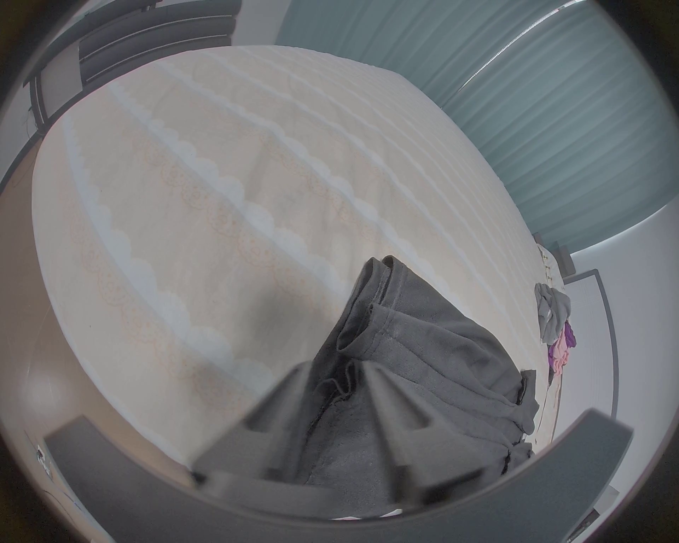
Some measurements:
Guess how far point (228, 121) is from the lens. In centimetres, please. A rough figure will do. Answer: In this image, the depth of point (228, 121) is roughly 12 cm.
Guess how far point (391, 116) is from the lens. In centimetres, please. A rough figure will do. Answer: In this image, the depth of point (391, 116) is roughly 28 cm.
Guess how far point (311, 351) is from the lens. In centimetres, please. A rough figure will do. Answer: In this image, the depth of point (311, 351) is roughly 11 cm.
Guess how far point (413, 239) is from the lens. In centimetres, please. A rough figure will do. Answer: In this image, the depth of point (413, 239) is roughly 18 cm.
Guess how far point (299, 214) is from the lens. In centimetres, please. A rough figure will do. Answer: In this image, the depth of point (299, 214) is roughly 13 cm.
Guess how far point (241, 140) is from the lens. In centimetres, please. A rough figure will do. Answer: In this image, the depth of point (241, 140) is roughly 12 cm.
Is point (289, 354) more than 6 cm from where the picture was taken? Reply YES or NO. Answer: YES.
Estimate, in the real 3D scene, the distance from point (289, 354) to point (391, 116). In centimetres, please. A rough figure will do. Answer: Straight-line distance, point (289, 354) to point (391, 116): 41 cm.
